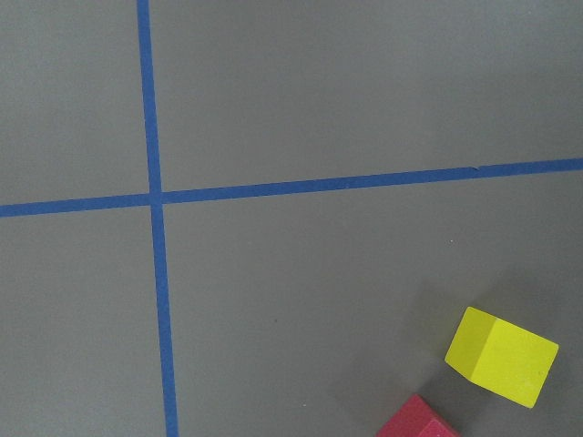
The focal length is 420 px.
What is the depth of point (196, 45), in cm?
35.9
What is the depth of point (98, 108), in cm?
35.8
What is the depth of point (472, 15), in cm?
35.9
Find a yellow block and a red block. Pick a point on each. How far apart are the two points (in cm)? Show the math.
Yellow block: at (505, 359), depth ≈ 29.8 cm
Red block: at (415, 419), depth ≈ 31.9 cm
Difference in the image plane ≈ 7.7 cm
Depth difference = 31.9 - 29.8 = 2.1 cm
Distance = sqrt(difference in the image plane^2 + depth difference^2) = sqrt(7.7^2 + 2.1^2) = 8.0 cm
